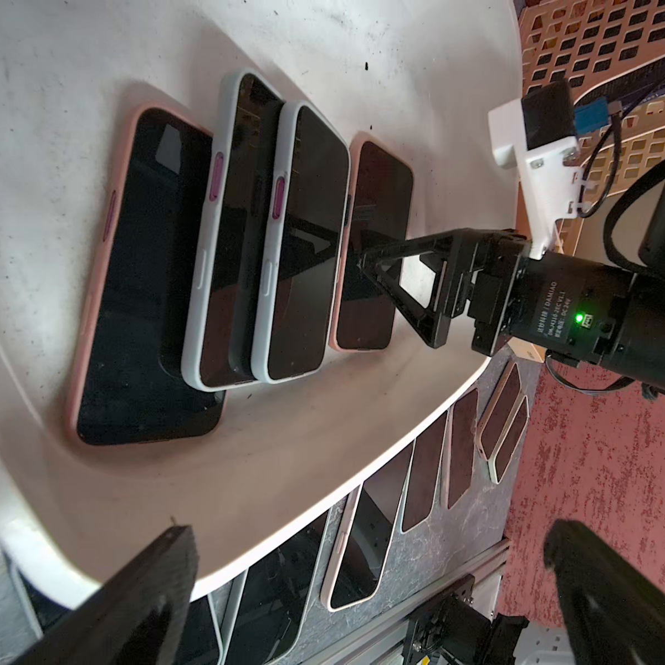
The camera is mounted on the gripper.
The lateral move that lines the hand up with the pink-cased phone at <121, 158> is 11.2cm left.
The vertical component of the pink-cased phone at <121, 158>'s offset from the gripper axis, in the wrist image, is 7.7cm up.
Along the gripper's pointing direction, the pink-cased phone at <121, 158> lies ahead of the fingertips by 11.7cm.
